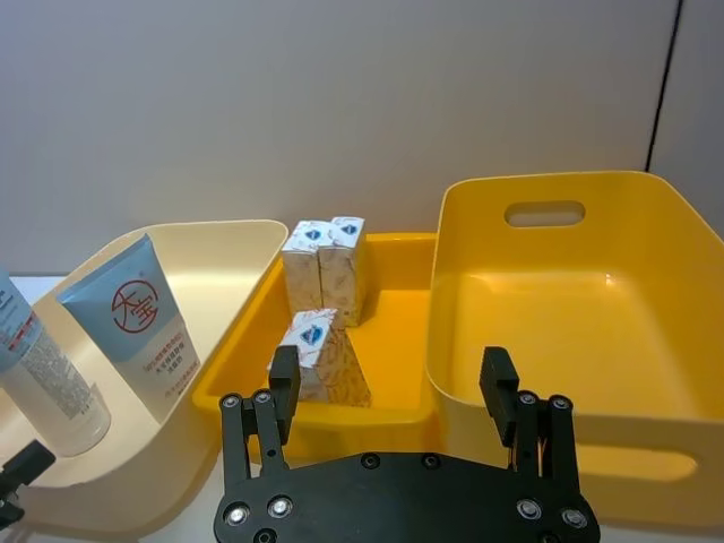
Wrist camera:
Operator: closer to camera: the surface at <198, 470> or the surface at <489, 381>?
Robot: the surface at <489, 381>
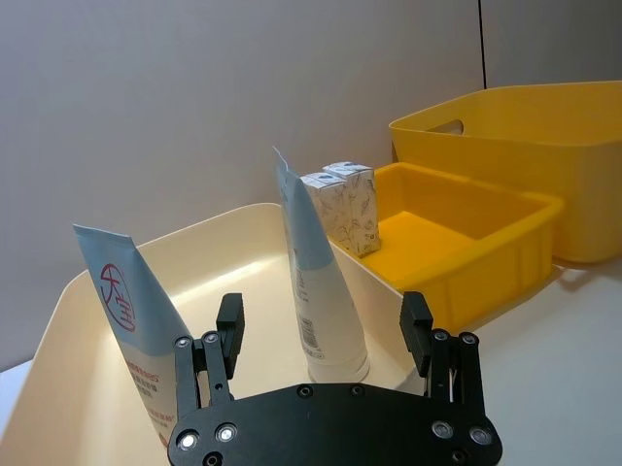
Operator: closer to camera: the surface at <181, 77> or the surface at <481, 441>?
Robot: the surface at <481, 441>
